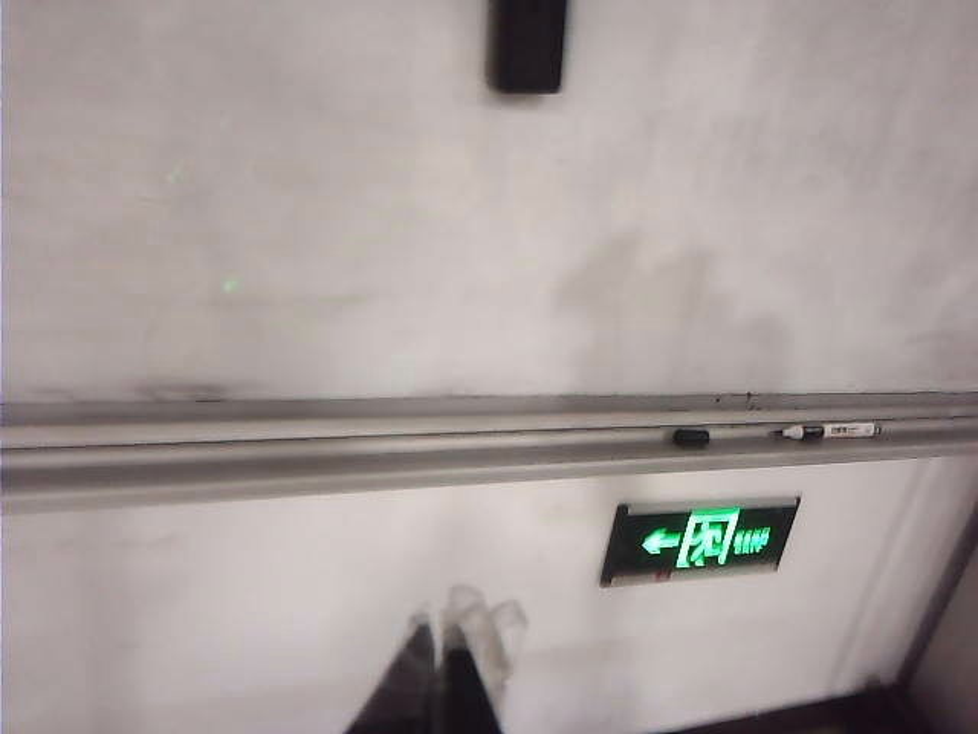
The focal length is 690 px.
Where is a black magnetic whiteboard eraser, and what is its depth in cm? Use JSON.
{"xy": [527, 43], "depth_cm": 47.8}
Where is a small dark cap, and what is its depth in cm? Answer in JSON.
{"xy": [691, 438], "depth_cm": 67.9}
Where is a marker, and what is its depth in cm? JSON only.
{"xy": [825, 433], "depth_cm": 73.6}
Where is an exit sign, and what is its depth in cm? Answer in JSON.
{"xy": [699, 539], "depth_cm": 124.6}
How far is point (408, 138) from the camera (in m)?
0.503
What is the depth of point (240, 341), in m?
0.530
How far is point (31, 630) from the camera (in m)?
0.898
